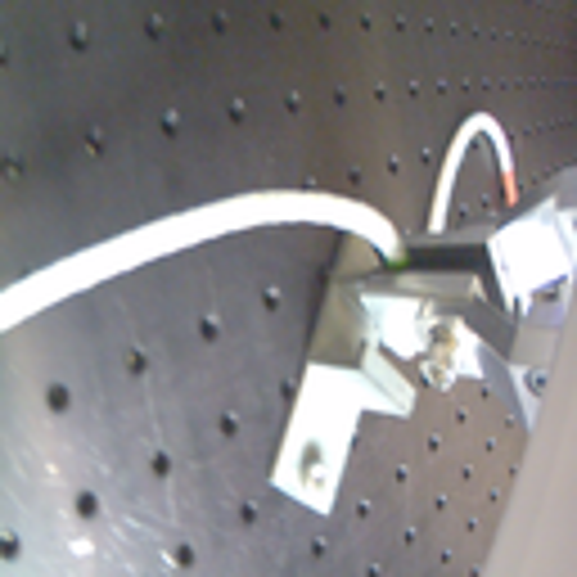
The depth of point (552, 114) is 32 cm.
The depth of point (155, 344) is 14 cm.
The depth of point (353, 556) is 18 cm.
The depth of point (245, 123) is 16 cm.
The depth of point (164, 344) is 14 cm.
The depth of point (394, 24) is 21 cm.
